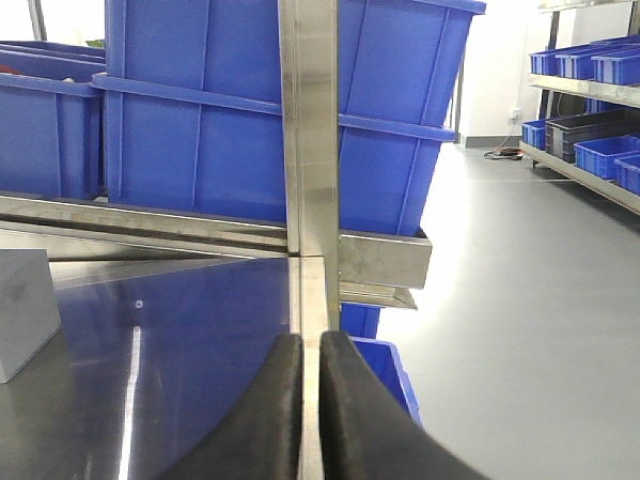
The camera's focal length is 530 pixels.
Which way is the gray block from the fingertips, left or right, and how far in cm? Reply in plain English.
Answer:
About 23.6cm to the left.
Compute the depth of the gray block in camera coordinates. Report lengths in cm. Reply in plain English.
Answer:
I'd estimate 43.4cm.
